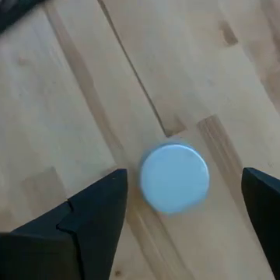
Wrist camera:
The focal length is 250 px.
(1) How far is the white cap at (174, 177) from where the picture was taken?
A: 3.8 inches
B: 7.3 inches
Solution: A
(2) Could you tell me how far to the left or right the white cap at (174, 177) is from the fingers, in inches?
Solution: Left by 0.3 inches
